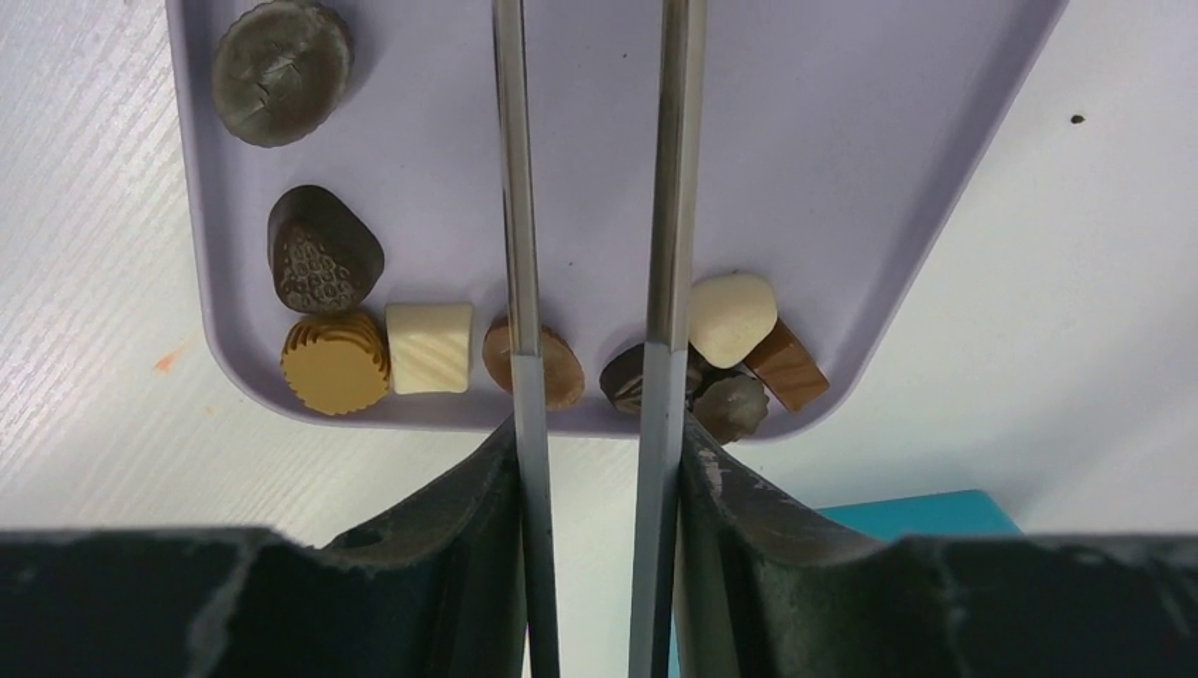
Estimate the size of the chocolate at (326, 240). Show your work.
Actual span ~ 3.3 cm
Edge pixels: (326, 189), (326, 312)
Span in pixels = 312 - 189 = 123 px
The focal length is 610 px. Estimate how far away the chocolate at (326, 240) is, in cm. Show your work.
Distance = focal length * actual span / span in pixels = 610 * 3.3 / 123 = 16.4 cm
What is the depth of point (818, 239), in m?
0.208
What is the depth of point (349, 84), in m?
0.153
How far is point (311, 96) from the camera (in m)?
0.138
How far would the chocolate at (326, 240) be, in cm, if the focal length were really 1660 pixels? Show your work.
Distance = focal length * actual span / span in pixels = 1660 * 3.3 / 123 = 44.5 cm
